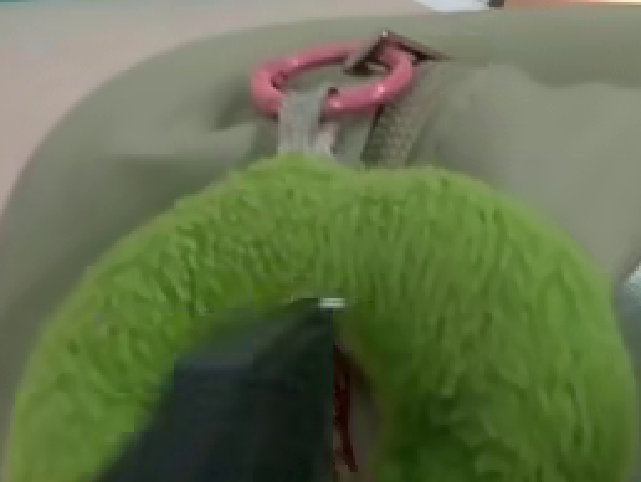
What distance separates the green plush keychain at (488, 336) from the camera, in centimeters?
Roughly 10.0 centimeters.

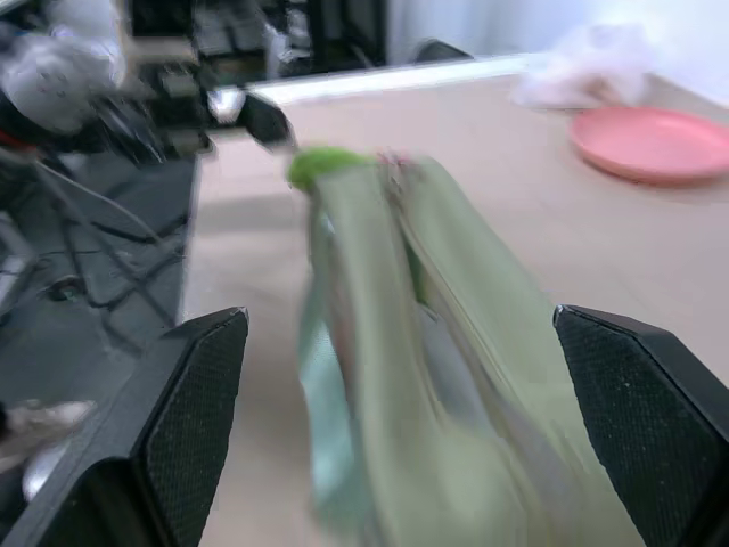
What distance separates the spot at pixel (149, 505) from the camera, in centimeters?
Roughly 6.0 centimeters.

